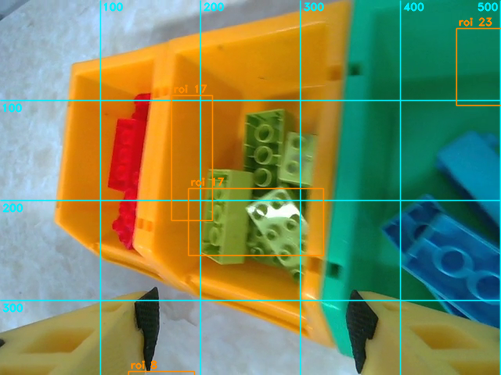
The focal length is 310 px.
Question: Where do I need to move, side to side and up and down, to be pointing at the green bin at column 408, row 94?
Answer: 0.099 m to the right and 0.043 m up

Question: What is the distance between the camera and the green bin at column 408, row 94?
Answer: Roughly 0.192 m

